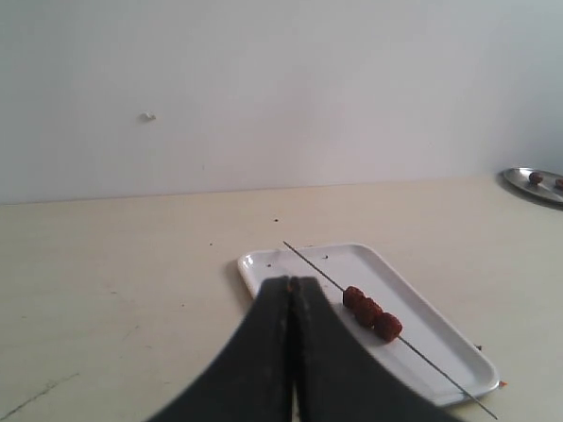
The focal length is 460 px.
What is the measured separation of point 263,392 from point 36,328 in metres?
0.43

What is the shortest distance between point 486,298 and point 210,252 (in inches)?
13.46

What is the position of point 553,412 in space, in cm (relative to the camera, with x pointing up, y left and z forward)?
(-17.7, -24.0, 42.3)

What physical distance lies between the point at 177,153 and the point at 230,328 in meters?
0.33

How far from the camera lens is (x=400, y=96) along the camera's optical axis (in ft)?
2.72

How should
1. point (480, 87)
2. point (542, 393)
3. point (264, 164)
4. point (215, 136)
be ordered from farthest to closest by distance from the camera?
point (480, 87) > point (264, 164) > point (215, 136) > point (542, 393)

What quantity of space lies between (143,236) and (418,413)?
574 mm

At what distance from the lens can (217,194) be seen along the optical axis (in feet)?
2.46

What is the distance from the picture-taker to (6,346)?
0.41 metres

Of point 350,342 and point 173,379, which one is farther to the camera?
point 173,379

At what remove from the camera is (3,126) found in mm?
582

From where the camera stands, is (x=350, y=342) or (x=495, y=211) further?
(x=495, y=211)

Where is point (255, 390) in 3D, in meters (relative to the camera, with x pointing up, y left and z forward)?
(-0.027, 0.004, 0.071)

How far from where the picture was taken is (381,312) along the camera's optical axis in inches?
19.41

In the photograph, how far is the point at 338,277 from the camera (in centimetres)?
57.0

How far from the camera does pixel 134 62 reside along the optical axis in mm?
611

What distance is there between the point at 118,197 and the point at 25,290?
0.24 m

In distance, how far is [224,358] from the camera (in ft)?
0.27

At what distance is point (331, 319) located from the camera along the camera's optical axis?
0.307 feet

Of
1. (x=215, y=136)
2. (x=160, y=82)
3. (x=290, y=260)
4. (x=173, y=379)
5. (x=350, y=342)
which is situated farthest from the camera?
(x=215, y=136)

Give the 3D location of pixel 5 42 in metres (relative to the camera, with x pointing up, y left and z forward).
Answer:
(0.198, 0.323, 0.540)

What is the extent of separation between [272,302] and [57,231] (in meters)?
0.56
